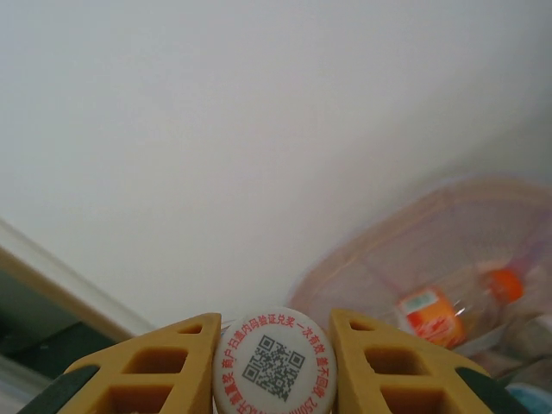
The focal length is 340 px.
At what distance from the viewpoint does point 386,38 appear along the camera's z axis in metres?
0.43

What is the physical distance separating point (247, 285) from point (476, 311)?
17.83 inches

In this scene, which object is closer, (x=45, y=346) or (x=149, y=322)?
(x=149, y=322)

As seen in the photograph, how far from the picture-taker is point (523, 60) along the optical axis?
0.44 meters

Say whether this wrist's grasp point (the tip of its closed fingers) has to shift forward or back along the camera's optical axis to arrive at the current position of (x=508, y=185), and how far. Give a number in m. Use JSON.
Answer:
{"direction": "forward", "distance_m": 0.178}

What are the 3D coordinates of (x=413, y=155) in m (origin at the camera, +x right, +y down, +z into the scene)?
(0.219, -0.077, 0.530)

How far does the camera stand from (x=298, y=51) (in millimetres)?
445

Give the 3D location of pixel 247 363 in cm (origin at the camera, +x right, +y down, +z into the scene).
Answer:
(-0.6, 3.5, 7.4)

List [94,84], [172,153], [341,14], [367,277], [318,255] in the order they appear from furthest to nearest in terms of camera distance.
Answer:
[318,255], [172,153], [94,84], [341,14], [367,277]

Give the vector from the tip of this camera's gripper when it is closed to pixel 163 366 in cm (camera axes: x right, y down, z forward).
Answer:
(-2.5, 0.1, -2.1)

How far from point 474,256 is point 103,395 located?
35.2 cm

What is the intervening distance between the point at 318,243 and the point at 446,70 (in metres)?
0.35

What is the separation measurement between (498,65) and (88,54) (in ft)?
1.80

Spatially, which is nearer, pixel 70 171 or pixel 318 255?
pixel 70 171

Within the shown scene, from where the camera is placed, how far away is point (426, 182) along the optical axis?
558 millimetres

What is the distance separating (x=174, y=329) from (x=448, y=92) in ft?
1.67

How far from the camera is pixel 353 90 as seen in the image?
473 millimetres

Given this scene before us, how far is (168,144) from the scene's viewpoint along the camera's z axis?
0.53 meters

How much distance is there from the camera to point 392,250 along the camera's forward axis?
0.33 meters

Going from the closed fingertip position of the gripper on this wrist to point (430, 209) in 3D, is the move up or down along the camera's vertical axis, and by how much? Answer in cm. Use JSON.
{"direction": "up", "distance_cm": 3.0}

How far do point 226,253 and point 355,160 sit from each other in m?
0.30

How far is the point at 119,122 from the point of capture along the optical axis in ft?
1.67

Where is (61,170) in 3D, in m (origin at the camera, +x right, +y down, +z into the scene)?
(-0.355, -0.058, 0.563)

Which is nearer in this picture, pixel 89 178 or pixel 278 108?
pixel 278 108

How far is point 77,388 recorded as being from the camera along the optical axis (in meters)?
0.06

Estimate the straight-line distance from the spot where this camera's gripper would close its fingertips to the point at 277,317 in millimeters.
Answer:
14

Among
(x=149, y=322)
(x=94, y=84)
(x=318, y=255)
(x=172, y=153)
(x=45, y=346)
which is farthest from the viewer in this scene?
(x=45, y=346)
